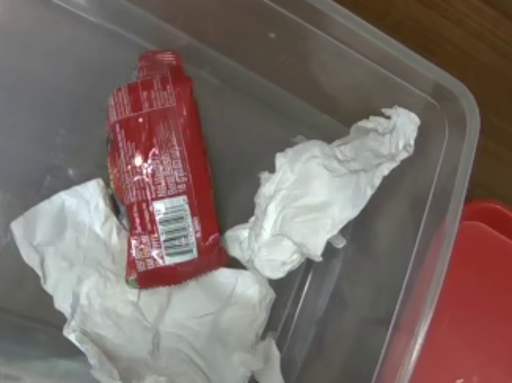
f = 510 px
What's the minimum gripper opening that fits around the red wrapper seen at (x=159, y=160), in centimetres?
Roughly 4.9 centimetres
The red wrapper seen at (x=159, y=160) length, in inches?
Roughly 4.7 inches
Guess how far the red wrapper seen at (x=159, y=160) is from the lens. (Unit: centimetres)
Roughly 24.9 centimetres
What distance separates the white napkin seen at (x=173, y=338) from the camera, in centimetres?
Roughly 26.0 centimetres
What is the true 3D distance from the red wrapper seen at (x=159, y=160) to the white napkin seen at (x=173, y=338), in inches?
Roughly 3.5 inches
